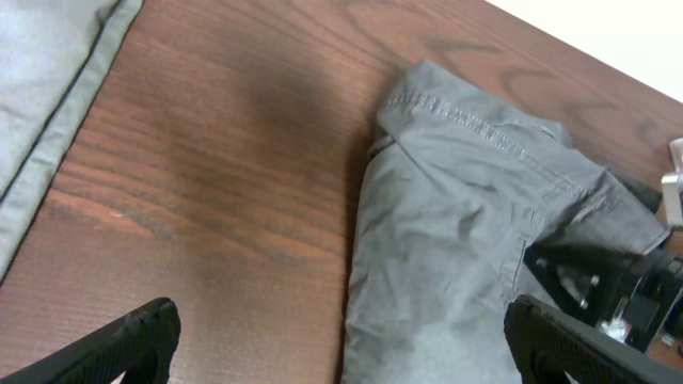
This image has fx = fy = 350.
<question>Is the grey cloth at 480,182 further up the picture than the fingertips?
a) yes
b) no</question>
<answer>a) yes</answer>
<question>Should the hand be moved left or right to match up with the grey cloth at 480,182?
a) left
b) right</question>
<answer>b) right</answer>
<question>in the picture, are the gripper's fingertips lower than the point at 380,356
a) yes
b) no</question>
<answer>b) no</answer>
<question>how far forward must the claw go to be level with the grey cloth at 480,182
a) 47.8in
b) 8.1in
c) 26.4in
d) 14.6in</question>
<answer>b) 8.1in</answer>
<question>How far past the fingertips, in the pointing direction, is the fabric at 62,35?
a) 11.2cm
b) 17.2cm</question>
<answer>b) 17.2cm</answer>
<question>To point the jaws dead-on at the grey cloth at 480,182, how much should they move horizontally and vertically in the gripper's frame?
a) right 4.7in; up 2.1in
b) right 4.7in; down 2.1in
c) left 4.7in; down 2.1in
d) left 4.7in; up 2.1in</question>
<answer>b) right 4.7in; down 2.1in</answer>
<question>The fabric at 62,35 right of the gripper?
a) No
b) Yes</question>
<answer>a) No</answer>
